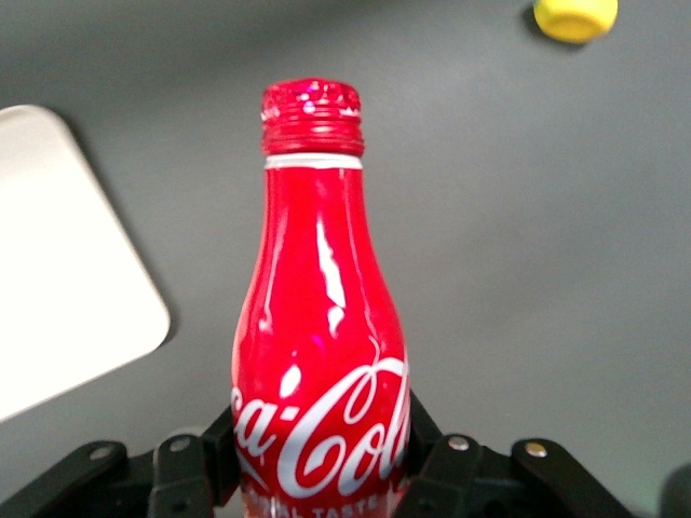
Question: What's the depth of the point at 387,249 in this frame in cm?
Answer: 48

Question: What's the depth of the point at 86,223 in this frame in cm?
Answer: 43

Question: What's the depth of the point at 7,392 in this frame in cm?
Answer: 44

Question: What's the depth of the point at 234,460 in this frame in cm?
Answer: 11

